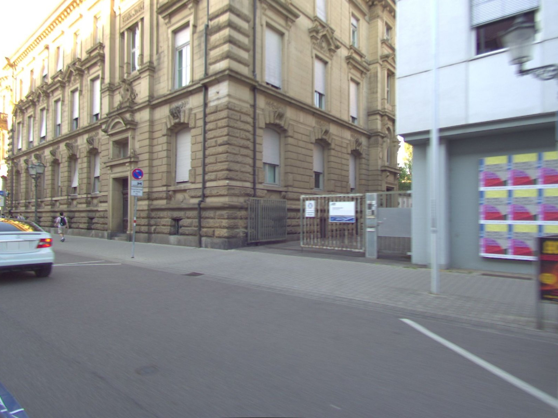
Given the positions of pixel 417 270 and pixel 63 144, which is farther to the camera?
pixel 63 144

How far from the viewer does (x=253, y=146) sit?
16.0m

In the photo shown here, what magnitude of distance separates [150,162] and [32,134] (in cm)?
2233

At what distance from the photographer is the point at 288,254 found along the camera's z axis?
1283 centimetres

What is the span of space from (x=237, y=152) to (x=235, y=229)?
10.6ft

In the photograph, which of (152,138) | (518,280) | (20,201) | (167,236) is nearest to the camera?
(518,280)

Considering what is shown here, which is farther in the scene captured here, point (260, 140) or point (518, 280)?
point (260, 140)

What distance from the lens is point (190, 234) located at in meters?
16.0

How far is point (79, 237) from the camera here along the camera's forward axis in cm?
2407

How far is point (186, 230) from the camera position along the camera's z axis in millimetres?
16249

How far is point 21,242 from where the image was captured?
6.61 meters

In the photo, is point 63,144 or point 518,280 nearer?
point 518,280

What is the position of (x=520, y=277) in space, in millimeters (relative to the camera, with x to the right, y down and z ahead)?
(5658, 1549, 8400)

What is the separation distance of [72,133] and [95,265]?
1939 centimetres

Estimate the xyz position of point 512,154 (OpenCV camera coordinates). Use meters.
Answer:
(5.76, -1.31, 8.85)

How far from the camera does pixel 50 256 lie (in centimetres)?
691

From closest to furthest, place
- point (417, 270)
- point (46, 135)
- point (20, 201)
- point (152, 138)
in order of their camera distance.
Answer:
point (417, 270), point (152, 138), point (46, 135), point (20, 201)

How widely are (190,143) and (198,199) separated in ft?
8.96

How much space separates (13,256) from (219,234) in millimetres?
8490

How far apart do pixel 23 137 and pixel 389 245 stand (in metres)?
37.3

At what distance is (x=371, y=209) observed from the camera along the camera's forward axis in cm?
1158

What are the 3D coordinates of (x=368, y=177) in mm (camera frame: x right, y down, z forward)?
(6499, -2227, 25683)

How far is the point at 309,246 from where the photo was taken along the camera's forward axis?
15.7m
